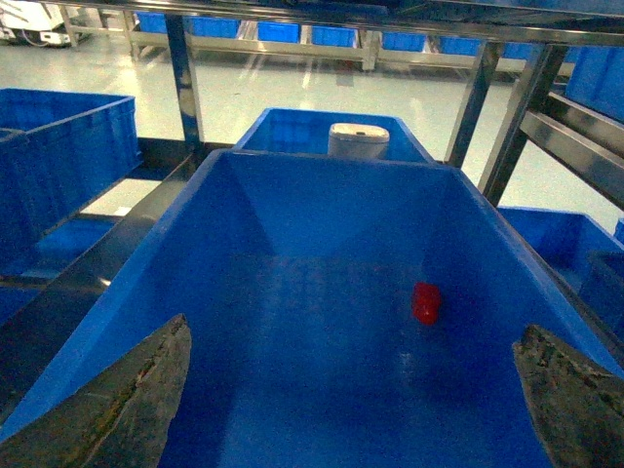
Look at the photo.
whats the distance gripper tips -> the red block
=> 44.5 cm
